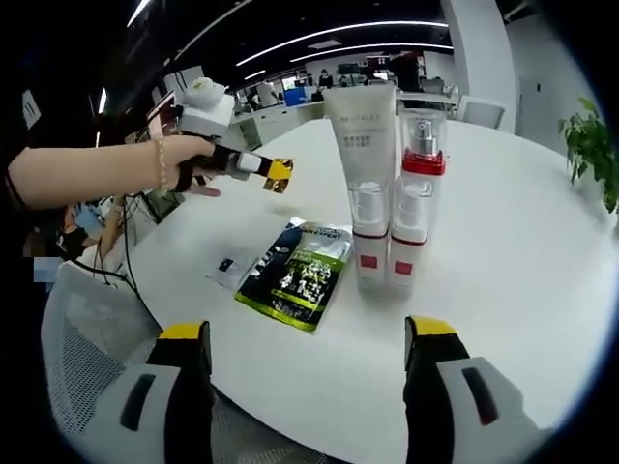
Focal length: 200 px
**Point x=279, y=121 or point x=439, y=227, which one's closer?**
point x=439, y=227

**What is the distance between the camera and point x=426, y=87? Round it.**
approx. 2.4 m

**How far back from the lens is point x=246, y=62? Round it.**
approx. 3.8 m

**In this picture, how far from the camera is point x=454, y=92? Round it.**
approx. 2.4 m

**How far does the camera sit from point x=174, y=273? Round it.**
approx. 0.3 m

